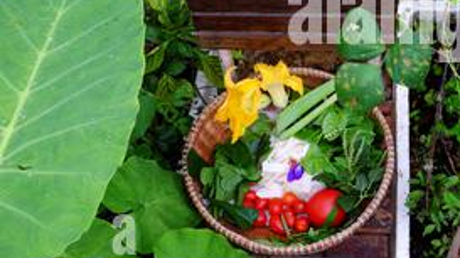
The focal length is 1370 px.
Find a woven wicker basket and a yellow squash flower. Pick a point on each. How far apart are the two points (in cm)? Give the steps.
Woven wicker basket: pixel (256, 238), depth ≈ 229.1 cm
Yellow squash flower: pixel (240, 103), depth ≈ 218.2 cm
Gap across the image ≈ 23.1 cm
Depth gap = 229.1 - 218.2 = 10.9 cm
Straight-line distance = sqrt(gap across the image^2 + depth gap^2) = sqrt(23.1^2 + 10.9^2) = 25.5 cm
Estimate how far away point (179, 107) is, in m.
2.416
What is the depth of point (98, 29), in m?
1.823
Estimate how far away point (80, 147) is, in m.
1.807
